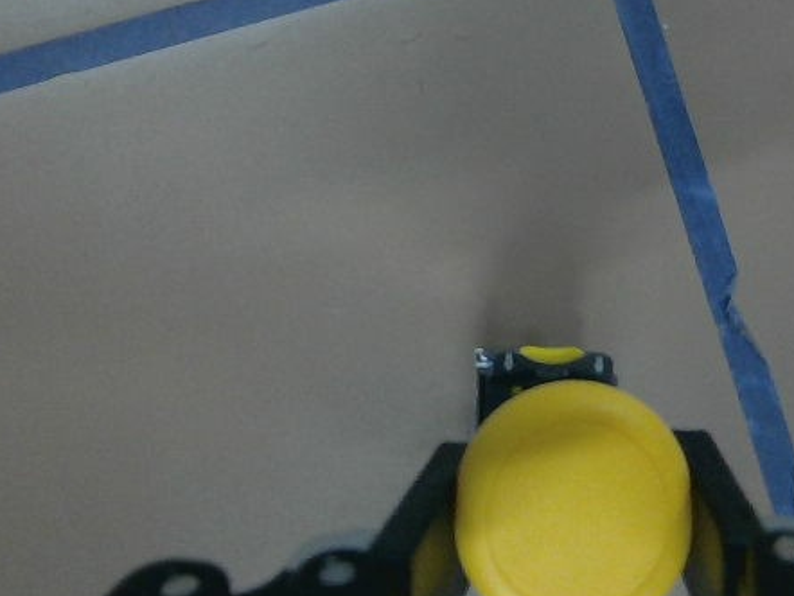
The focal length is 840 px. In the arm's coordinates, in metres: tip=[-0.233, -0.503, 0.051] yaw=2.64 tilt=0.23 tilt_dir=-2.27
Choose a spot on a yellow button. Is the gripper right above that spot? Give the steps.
Yellow button: at (575, 516)
Spot straight below the gripper: (566, 485)
Error right in the image: about -0.002 m
Error up in the image: about 0.001 m
Image right, in the arm's axes = (cos(yaw), sin(yaw)) = (cos(2.64), sin(2.64)) = (-0.877, 0.481)
Image up, in the arm's axes = (-sin(yaw), cos(yaw)) = (-0.481, -0.877)
Move = error right * image right + error up * image up = -0.002 * (-0.877, 0.481) + 0.001 * (-0.481, -0.877) = (0.001, -0.002) m
New position = tip + move = (-0.233, -0.503) + (0.001, -0.002) = (-0.232, -0.505) m
Distance to move = sqrt(0.001^2 + (-0.002)^2) = 0.002 m
Lined up (within 0.02 m)? 0.002 < 0.02, so yes
